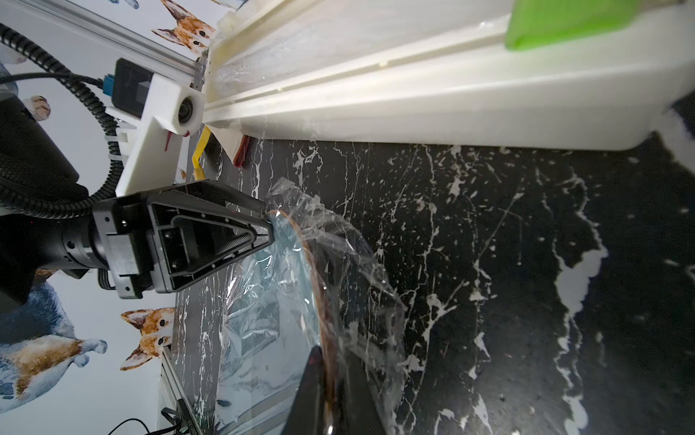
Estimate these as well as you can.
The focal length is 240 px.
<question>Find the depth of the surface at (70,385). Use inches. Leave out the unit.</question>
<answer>23.1</answer>
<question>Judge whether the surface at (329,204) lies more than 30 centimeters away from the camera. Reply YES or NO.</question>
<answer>NO.</answer>
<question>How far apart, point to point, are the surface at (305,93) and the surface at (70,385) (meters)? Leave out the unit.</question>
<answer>0.885</answer>
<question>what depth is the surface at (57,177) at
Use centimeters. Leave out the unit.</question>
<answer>16.7</answer>
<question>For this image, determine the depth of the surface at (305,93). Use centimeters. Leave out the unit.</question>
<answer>14.2</answer>
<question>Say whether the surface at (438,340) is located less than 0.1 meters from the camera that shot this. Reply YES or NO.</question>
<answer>NO.</answer>
